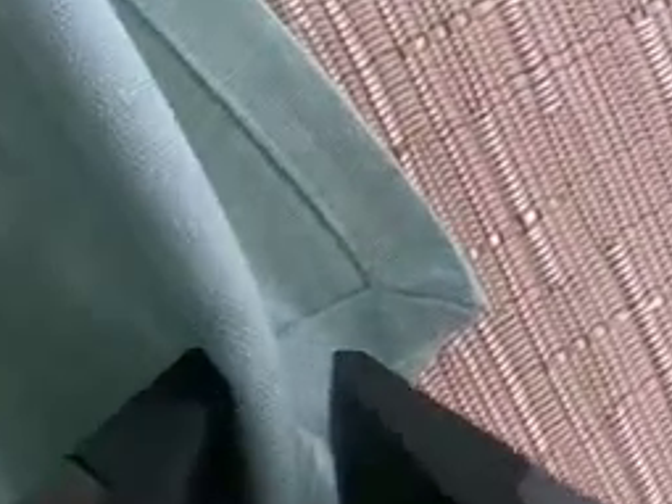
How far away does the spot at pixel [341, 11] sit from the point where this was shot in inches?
5.3

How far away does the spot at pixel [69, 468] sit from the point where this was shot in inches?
2.8

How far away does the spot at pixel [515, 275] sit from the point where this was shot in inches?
5.7

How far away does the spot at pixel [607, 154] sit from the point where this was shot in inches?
5.9

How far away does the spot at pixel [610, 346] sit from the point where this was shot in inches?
5.9

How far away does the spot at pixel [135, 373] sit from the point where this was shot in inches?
4.4

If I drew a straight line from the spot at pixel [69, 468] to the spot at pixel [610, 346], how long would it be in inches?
4.1

